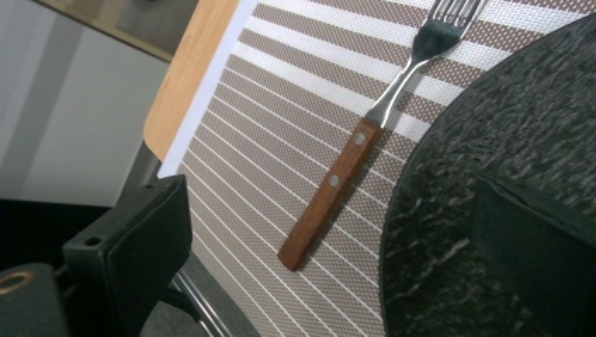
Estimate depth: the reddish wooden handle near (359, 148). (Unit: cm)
About 16.3 cm
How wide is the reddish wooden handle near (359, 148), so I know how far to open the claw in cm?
About 1.4 cm
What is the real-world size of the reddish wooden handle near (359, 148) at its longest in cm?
About 9.8 cm
